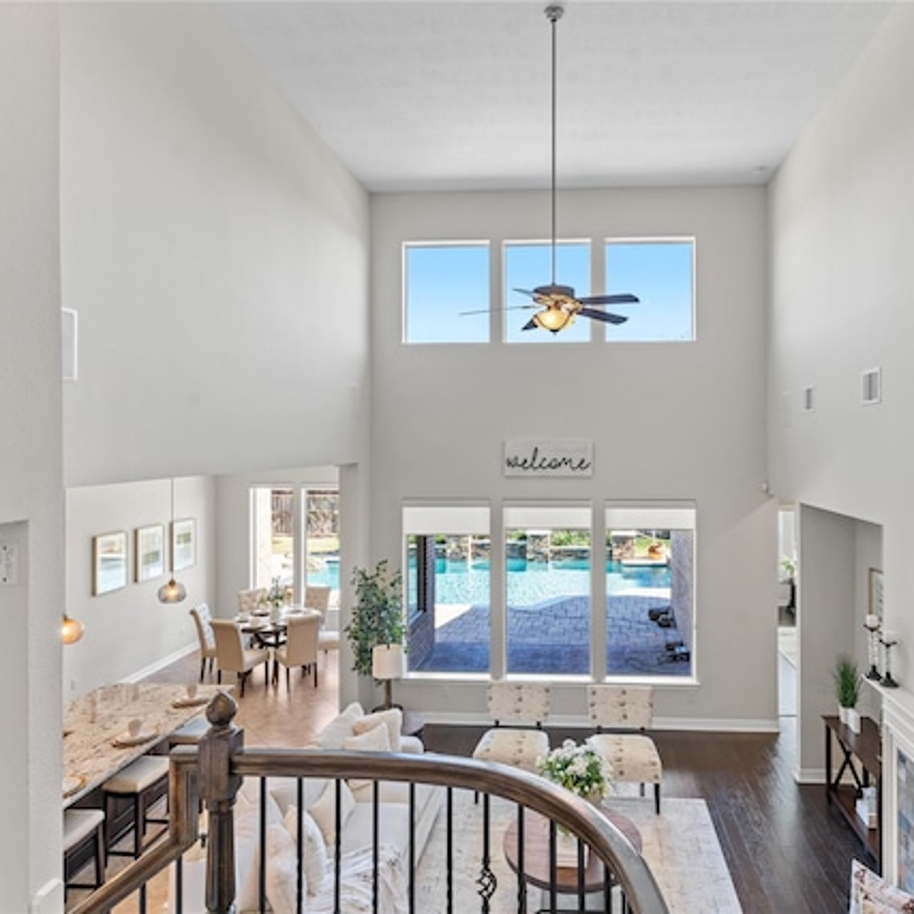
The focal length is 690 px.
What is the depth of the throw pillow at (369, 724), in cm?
561.9
